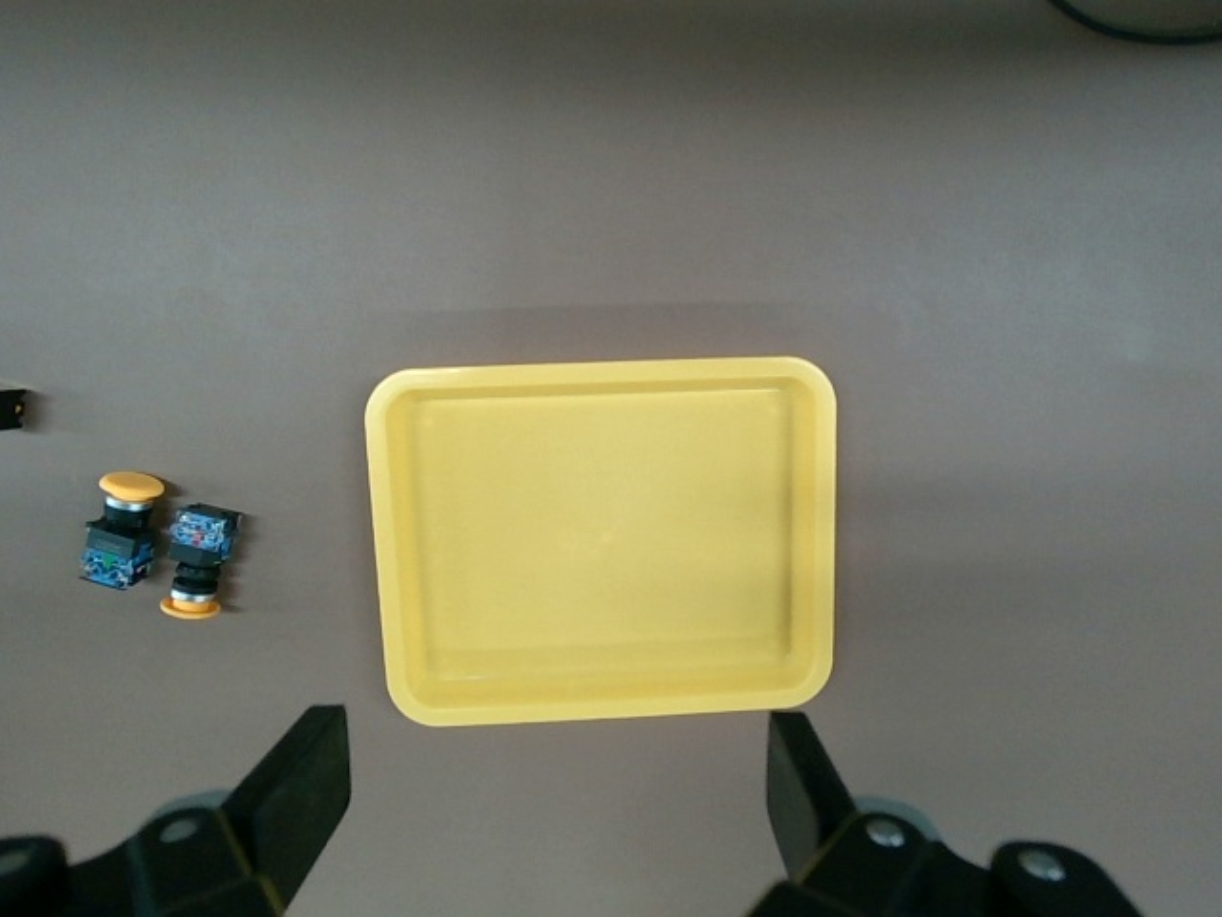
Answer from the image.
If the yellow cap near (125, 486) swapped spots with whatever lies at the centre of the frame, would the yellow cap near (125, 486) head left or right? Right.
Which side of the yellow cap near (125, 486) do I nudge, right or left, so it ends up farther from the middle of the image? Right.
